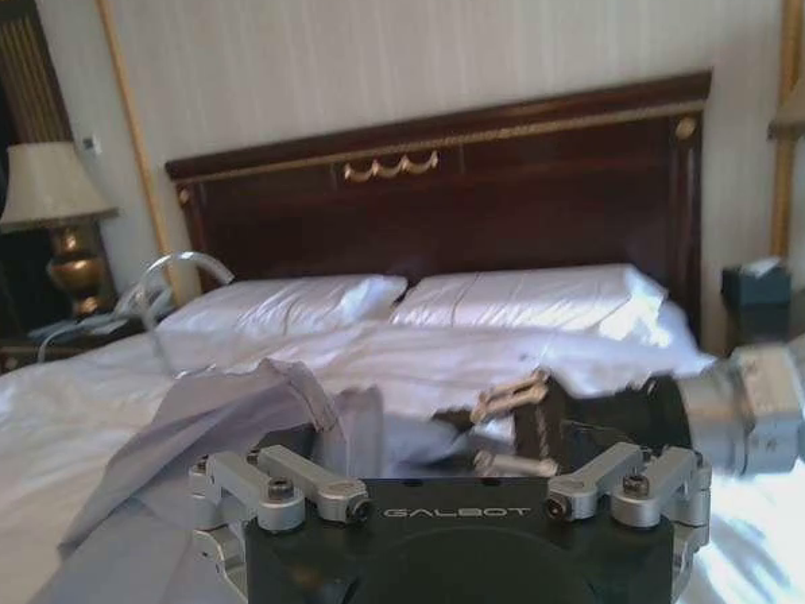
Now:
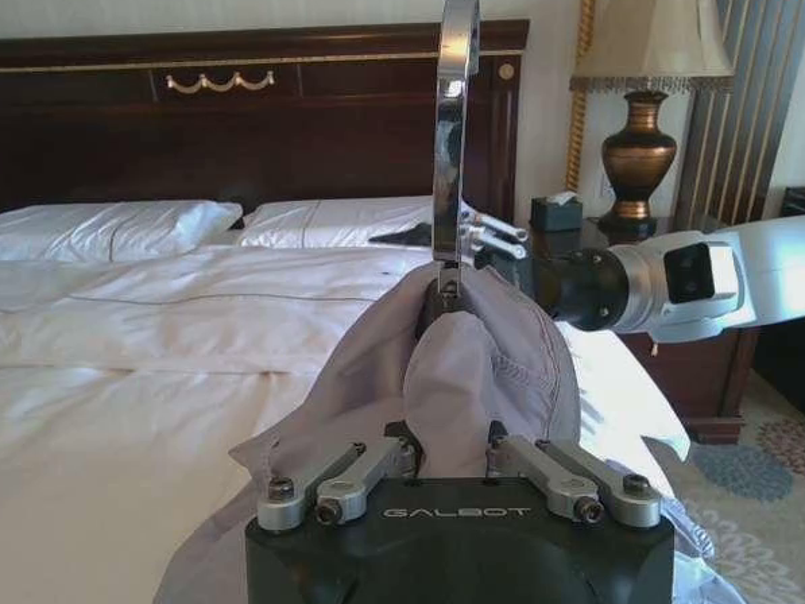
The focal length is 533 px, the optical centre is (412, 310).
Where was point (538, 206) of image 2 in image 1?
[730, 277]
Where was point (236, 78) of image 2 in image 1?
[403, 163]
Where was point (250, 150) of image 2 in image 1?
[415, 228]
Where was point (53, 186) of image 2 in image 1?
[254, 266]
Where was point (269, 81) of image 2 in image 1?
[432, 163]
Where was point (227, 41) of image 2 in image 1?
[396, 130]
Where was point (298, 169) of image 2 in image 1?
[460, 244]
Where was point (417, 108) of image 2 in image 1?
[581, 177]
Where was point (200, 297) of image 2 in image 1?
[336, 375]
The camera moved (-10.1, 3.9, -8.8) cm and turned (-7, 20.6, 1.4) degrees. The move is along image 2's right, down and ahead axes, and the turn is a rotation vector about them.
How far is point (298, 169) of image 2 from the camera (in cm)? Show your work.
Match in image 1: (460, 244)
Lens distortion: small
With the camera's turn undone = (460, 244) rotated by (7, -20.6, -1.4) degrees = (261, 174)
Disparity in x = 261 − 298 = -37 px
Pixels from centre = 261 − 412 = -151 px
Depth = (focal length × move right − pixels from centre × move ahead) ÷ disparity = (533 × (-10.1) − (-151) × (-8.8)) ÷ (-37) = (-5383.3 − 1328.8) ÷ (-37) = -6712.1 ÷ (-37) = 181.4 cm
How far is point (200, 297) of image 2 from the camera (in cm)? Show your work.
Match in image 1: (336, 375)
Lens distortion: small
With the camera's turn undone = (336, 375) rotated by (7, -20.6, -1.4) degrees = (123, 318)
Disparity in x = 123 − 200 = -77 px
Pixels from centre = 123 − 412 = -289 px
Depth = (focal length × move right − pixels from centre × move ahead) ÷ disparity = (533 × (-10.1) − (-289) × (-8.8)) ÷ (-77) = (-5383.3 − 2543.2) ÷ (-77) = -7926.5 ÷ (-77) = 102.9 cm
